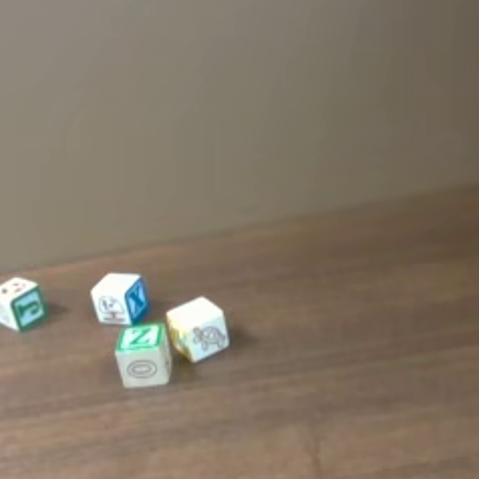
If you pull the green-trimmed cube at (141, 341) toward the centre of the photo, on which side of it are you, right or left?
right
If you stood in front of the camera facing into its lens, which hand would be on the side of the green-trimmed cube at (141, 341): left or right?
right
